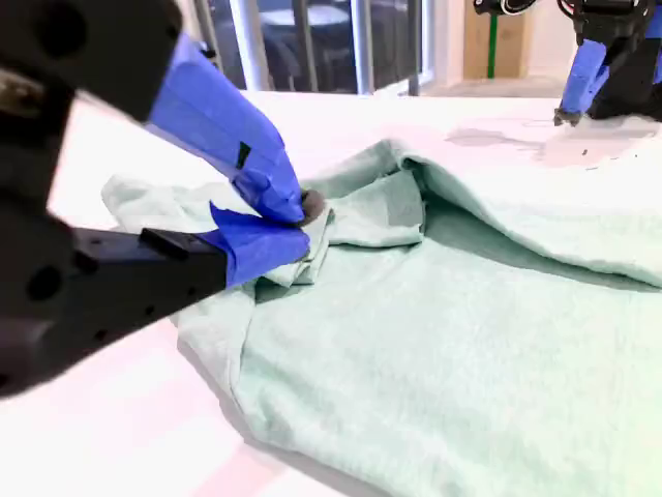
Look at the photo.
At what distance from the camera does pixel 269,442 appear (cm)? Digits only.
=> 17.5
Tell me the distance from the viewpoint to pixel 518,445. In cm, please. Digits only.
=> 16.4
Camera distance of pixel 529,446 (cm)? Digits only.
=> 16.4
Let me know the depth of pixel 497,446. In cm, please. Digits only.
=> 16.5
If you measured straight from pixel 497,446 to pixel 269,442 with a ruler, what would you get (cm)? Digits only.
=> 8.5
